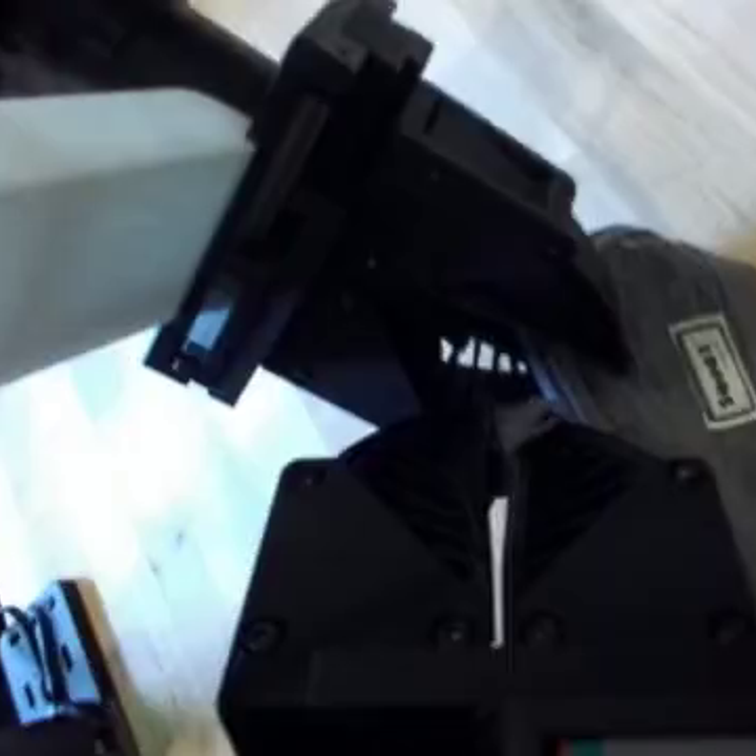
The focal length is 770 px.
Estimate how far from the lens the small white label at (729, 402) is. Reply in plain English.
0.237 m from the camera.

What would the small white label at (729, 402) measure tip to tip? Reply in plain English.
Somewhere around 0.035 m.

